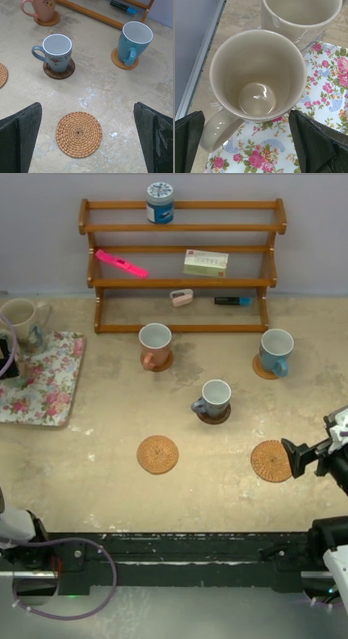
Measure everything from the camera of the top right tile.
Seen from the camera, the cream cup near (259,75) lies at a depth of 0.242 meters.
A straight line from the floral mat near (330,90) to the cream cup near (259,75) would be 0.144 meters long.
The camera sees the surface at (325,96) at a depth of 0.288 meters.
Measured from the camera, the closer of the surface at (308,113) and the surface at (329,140) is the surface at (329,140).
Measured from the camera, the floral mat near (330,90) is 0.292 meters away.
In this image, the depth of the surface at (180,79) is roughly 0.284 meters.
